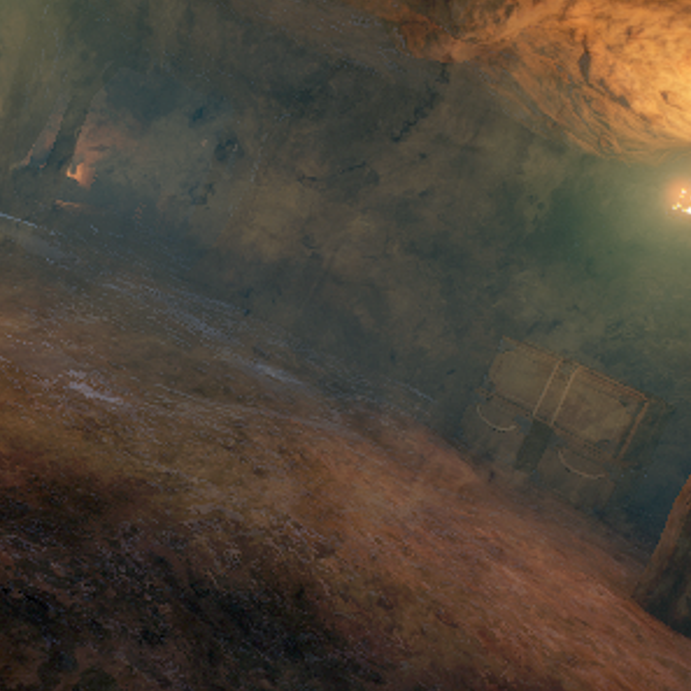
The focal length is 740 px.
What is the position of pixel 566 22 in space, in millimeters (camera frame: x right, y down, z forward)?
(2075, -3148, 7375)

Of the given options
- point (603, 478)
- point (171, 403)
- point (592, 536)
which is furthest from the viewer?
point (603, 478)

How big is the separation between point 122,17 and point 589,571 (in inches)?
484

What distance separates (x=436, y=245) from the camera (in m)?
16.3

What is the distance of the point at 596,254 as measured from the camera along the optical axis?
568 inches

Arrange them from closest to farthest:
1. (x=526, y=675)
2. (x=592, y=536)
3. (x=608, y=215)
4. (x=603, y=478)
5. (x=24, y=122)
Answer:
(x=526, y=675) → (x=592, y=536) → (x=603, y=478) → (x=608, y=215) → (x=24, y=122)

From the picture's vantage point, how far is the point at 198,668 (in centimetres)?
373

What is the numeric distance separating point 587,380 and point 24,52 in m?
11.4

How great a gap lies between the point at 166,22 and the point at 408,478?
10.0 metres

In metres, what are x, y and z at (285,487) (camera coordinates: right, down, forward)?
(-0.56, 1.18, 6.44)

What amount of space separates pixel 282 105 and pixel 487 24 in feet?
27.5

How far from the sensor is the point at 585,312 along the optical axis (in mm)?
15424

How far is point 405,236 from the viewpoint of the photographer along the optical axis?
1567 cm

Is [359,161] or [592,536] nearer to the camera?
[592,536]

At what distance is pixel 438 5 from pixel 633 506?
331 inches

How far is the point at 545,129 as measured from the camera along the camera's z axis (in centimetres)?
1067

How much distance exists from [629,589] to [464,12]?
613 centimetres

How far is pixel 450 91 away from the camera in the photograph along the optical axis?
12.9m

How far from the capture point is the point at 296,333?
14570mm

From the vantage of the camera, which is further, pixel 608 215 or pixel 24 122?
pixel 24 122

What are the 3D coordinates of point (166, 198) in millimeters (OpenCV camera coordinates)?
(-5602, -4574, 22147)

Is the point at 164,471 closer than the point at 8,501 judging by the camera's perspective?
No

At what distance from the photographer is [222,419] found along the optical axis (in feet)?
23.4
